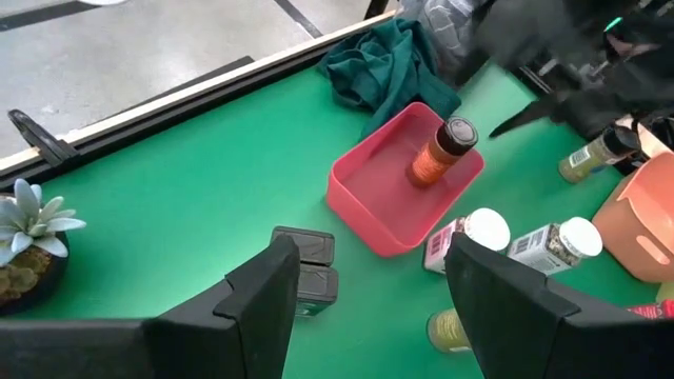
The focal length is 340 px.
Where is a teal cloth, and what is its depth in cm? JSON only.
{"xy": [380, 68], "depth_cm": 47.2}
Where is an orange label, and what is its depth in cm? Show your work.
Location: (429, 168)
Edges: (417, 155), (440, 177)
Size in the image = √((440 − 417)² + (177 − 155)²) = 32 px
Real size ≈ 4.2 cm
Distance = focal length × real size ÷ size in the image = 340 × 4.2 ÷ 32 = 44.6 cm
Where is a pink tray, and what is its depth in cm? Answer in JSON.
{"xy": [390, 211], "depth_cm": 44.7}
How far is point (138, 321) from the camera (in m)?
0.036
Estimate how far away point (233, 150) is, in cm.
42.6
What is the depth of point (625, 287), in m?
0.498
